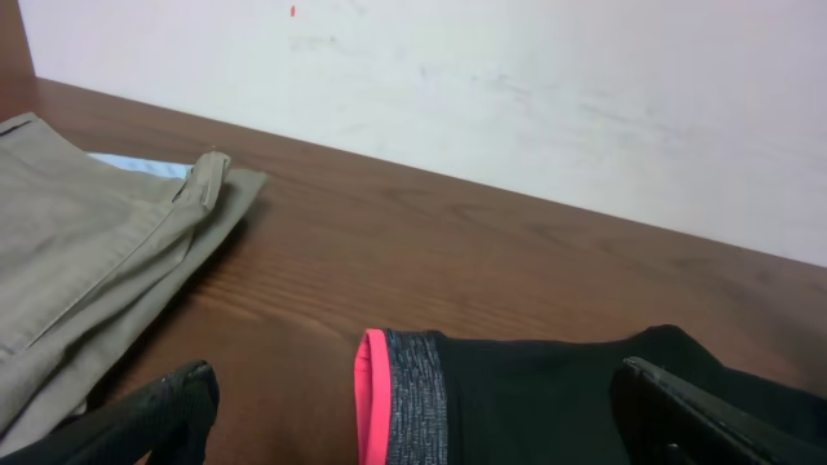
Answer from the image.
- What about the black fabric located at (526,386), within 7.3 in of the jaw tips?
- No
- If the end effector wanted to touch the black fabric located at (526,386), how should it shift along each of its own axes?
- Right: 3.2 in, then down: 6.5 in, then forward: 6.2 in
